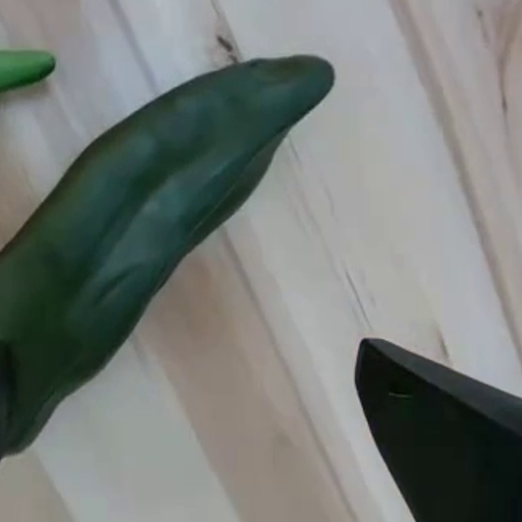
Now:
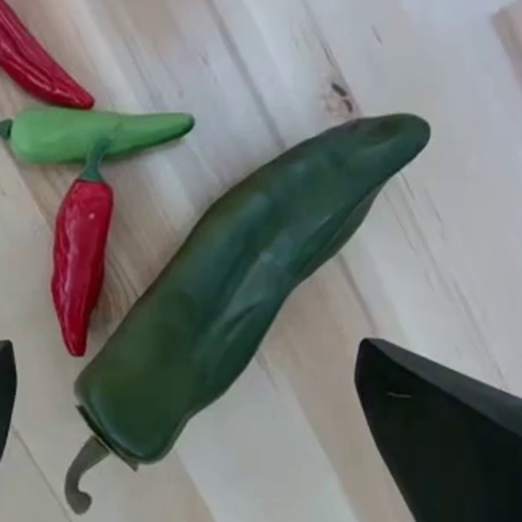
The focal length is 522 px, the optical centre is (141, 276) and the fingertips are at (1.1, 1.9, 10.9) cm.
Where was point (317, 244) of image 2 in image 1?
[212, 195]
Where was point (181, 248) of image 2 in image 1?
[47, 198]
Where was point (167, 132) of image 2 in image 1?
[23, 72]
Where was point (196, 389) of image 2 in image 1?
[65, 364]
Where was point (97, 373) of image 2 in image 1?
out of view
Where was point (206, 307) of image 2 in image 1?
[77, 266]
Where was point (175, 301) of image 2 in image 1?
[42, 255]
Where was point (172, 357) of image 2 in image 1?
[36, 323]
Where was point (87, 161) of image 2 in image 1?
out of view
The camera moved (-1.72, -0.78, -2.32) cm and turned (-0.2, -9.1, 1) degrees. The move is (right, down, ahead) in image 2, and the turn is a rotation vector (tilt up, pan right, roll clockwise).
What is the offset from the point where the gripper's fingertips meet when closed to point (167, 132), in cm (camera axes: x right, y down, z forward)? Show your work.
In image 1: (23, 72)
Lens distortion: small
Corrected for the turn = (23, 72) rotated by (0.2, 9.1, -1) degrees = (104, 76)
Parallax in x = 104 - 167 = -63 px
Pixels from centre = 104 - 141 = -37 px
Depth = (focal length * move right - pixels from centre * move ahead) / parallax = (522 * (-1.72) - (-37) * (-2.32)) / (-63) = (-897.84 - 85.84) / (-63) = -983.68 / (-63) = 15.6 cm
Right of the camera = (x - centre x) * depth / focal length = (167 - 141) * 15.6 / 522 = 0.8 cm
Down from the camera = (y - centre y) * depth / focal length = (132 - 276) * 15.6 / 522 = -4.3 cm
From the fingertips = (right, down, depth) - fingertips = (0.8, -4.3, 15.6) - (1.1, 1.9, 10.9) = (-0.3, -6.2, 4.7) cm
Is that point where the fingertips would close? no
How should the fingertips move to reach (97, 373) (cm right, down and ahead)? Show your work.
In image 1: out of view, so can't triangulate
Estimated depth ~ 14.4 cm
Right of the camera = (x - centre x) * depth / focal length = (97 - 141) * 14.4 / 522 = -1.2 cm
Down from the camera = (y - centre y) * depth / focal length = (373 - 276) * 14.4 / 522 = 2.7 cm
From the fingertips = (right, down, depth) - fingertips = (-1.2, 2.7, 14.4) - (1.1, 1.9, 10.9) = (-2.3, 0.8, 3.5) cm
Is that point where the fingertips would close? no
